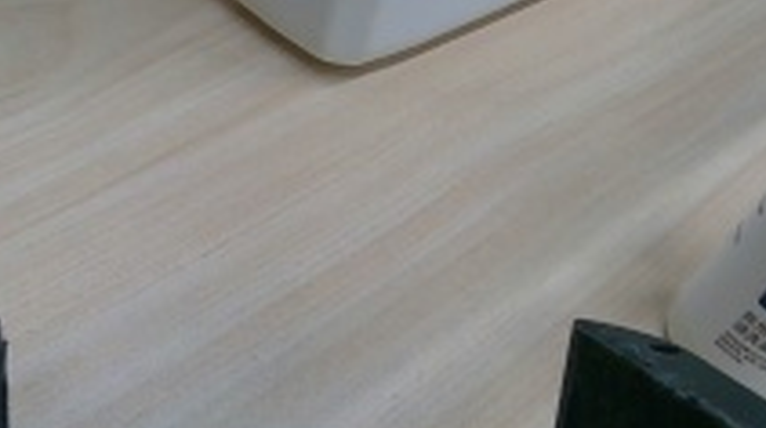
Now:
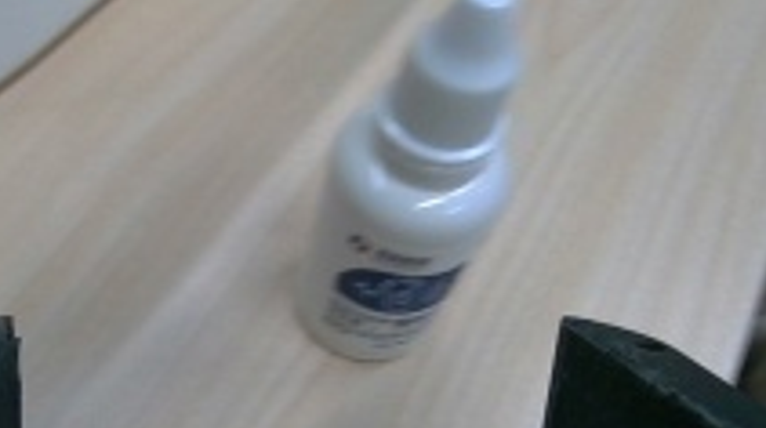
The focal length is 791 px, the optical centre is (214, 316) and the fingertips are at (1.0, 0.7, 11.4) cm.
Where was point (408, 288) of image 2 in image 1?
out of view
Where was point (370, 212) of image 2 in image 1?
out of view
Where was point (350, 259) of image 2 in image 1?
out of view
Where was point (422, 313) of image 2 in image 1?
out of view
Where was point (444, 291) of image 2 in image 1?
out of view
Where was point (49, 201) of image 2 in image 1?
[411, 170]
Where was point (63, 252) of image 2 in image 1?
[419, 219]
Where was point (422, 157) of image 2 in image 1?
out of view
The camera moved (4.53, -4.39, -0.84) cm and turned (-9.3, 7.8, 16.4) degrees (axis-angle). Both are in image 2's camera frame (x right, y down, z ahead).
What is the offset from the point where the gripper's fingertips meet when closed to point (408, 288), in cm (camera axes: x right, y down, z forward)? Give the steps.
Same point in image 1: out of view, so can't triangulate
Estimated depth ≈ 14.1 cm
Right of the camera = (x − centre x) × depth / focal length = (408 − 214) × 14.1 / 791 = 3.5 cm
Down from the camera = (y − centre y) × depth / focal length = (288 − 316) × 14.1 / 791 = -0.5 cm
Offset = (right, down, depth) − fingertips = (3.5, -0.5, 14.1) − (1.0, 0.7, 11.4) = (2.5, -1.2, 2.7) cm
Would closing now pinch that exact spot? no
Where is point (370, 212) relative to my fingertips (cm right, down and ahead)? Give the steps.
Same point in image 1: out of view, so can't triangulate
Estimated depth ≈ 12.9 cm
Right of the camera = (x − centre x) × depth / focal length = (370 − 214) × 12.9 / 791 = 2.5 cm
Down from the camera = (y − centre y) × depth / focal length = (212 − 316) × 12.9 / 791 = -1.7 cm
Offset = (right, down, depth) − fingertips = (2.5, -1.7, 12.9) − (1.0, 0.7, 11.4) = (1.5, -2.4, 1.5) cm
Would closing now pinch that exact spot? no
